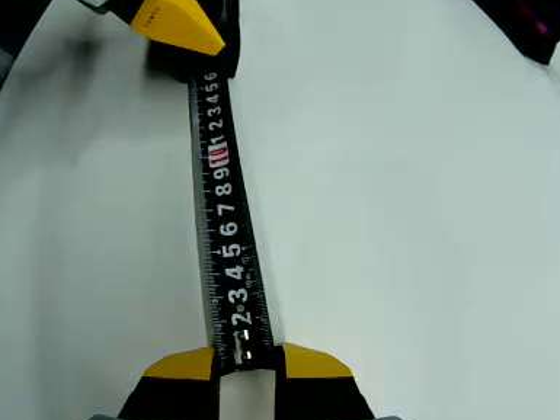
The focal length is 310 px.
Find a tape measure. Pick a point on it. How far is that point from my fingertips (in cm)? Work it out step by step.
Where the fingertips would meet: pixel (254, 335), depth: about 12.5 cm
Tape measure: pixel (233, 282), depth: about 11.7 cm
Ahead = object depth - fingertip depth = 11.7 - 12.5 = -0.8 cm
Right of the fingertips: about -0.9 cm
Down from the fingertips: about -2.8 cm
Straight-line distance = sqrt(ahead^2 + right^2 + down^2) = sqrt((-0.8)^2 + (-0.9)^2 + (-2.8)^2) = 3.0 cm
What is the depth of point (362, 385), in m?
0.12
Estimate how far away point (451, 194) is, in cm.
15.4
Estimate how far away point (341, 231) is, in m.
0.15
